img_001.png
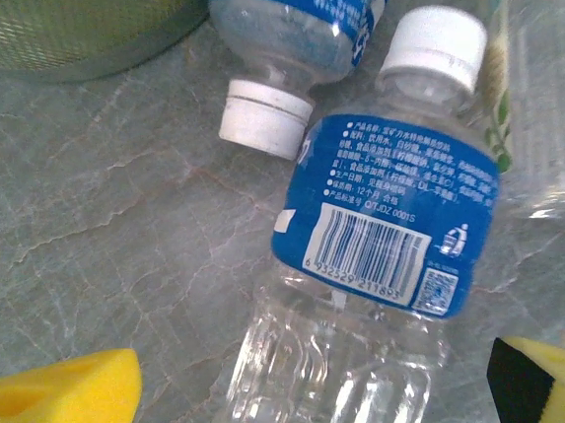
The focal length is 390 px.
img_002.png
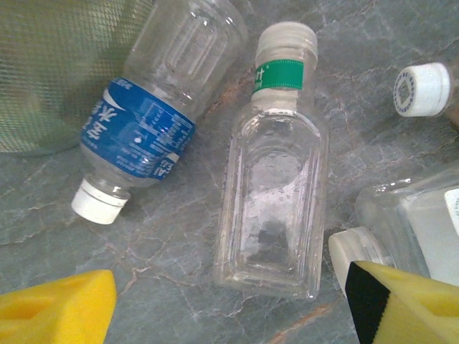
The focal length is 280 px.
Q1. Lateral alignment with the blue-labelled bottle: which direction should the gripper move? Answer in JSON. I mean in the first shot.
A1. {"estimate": "right"}

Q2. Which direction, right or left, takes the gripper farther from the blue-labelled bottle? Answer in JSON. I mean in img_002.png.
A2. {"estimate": "right"}

